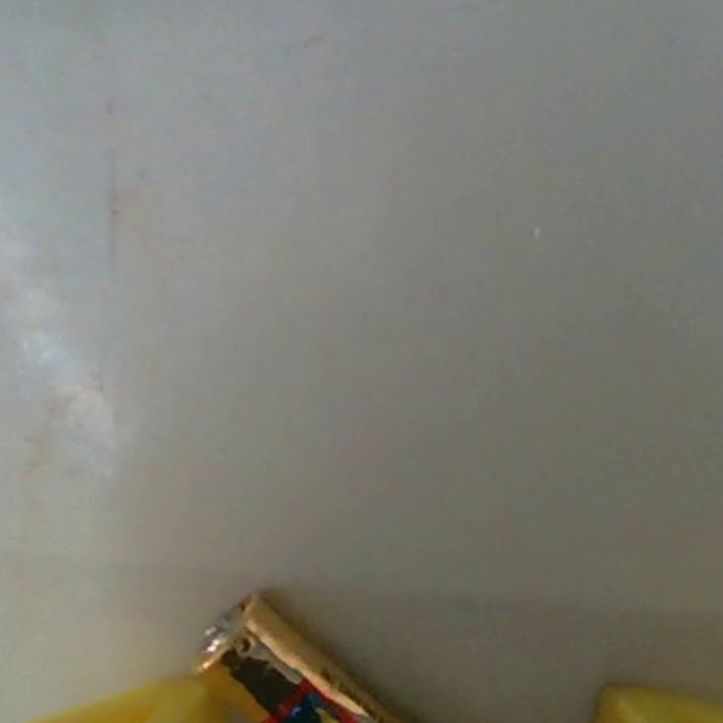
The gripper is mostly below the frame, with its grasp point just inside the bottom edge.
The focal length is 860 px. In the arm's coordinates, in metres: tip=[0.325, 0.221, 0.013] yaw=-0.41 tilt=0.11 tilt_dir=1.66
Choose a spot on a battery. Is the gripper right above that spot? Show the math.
Battery: pixel (261, 662)
Spot straight below the gripper: (416, 717)
Gap right in the picture: about -0.015 m
Gap up in the picture: about 0.013 m
Picture right, in the arm's axes = (cos(yaw), sin(yaw)) = (cos(-0.41), sin(-0.41)) = (0.917, -0.399)
Picture up, in the arm's axes = (-sin(yaw), cos(yaw)) = (0.399, 0.917)
Move = gap right * picture right + gap up * picture up = -0.015 * (0.917, -0.399) + 0.013 * (0.399, 0.917) = (-0.009, 0.018) m
Target = tip + move = (0.325, 0.221) + (-0.009, 0.018) = (0.316, 0.239) m
Distance to move = sqrt((-0.009)^2 + 0.018^2) = 0.02012 m
Lined up (within 0.02 m)? 0.02012 >= 0.02, so no
